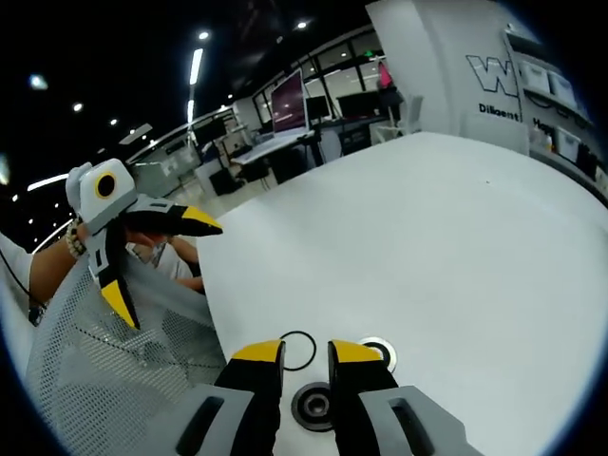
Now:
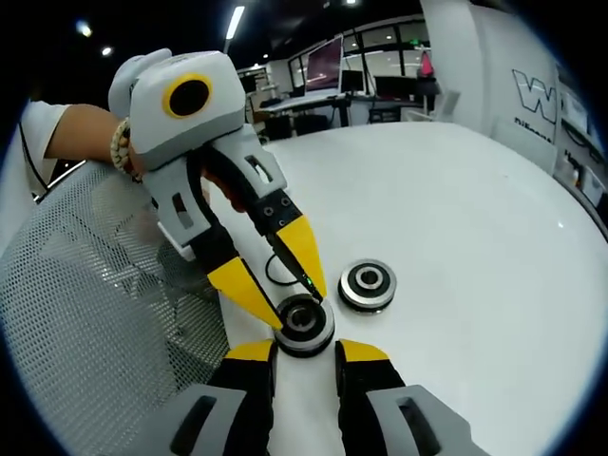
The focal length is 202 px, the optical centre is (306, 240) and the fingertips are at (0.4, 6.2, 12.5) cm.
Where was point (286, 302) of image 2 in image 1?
[302, 390]
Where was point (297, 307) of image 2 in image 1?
[313, 396]
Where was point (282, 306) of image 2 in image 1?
[299, 394]
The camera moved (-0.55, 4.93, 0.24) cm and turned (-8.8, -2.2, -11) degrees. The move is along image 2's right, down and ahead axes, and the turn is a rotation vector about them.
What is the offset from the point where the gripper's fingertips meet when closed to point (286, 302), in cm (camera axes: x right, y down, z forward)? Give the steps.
In image 1: (302, 390)
Lens distortion: too large to triangulate
Depth ~ 13.6 cm
Right of the camera = (x - centre x) * depth / focal length = (286 - 306) * 13.6 / 202 = -1.3 cm
Down from the camera = (y - centre y) * depth / focal length = (302 - 240) * 13.6 / 202 = 4.2 cm
From the fingertips = (right, down, depth) - fingertips = (-1.3, 4.2, 13.6) - (0.4, 6.2, 12.5) = (-1.7, -2.0, 1.1) cm
Would closing now pinch that exact spot? no
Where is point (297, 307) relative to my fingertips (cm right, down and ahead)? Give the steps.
In image 1: (313, 396)
Lens distortion: too large to triangulate
Depth ~ 13.2 cm
Right of the camera = (x - centre x) * depth / focal length = (297 - 306) * 13.2 / 202 = -0.6 cm
Down from the camera = (y - centre y) * depth / focal length = (307 - 240) * 13.2 / 202 = 4.4 cm
From the fingertips = (right, down, depth) - fingertips = (-0.6, 4.4, 13.2) - (0.4, 6.2, 12.5) = (-1.0, -1.8, 0.7) cm
Would closing now pinch that exact spot? maybe
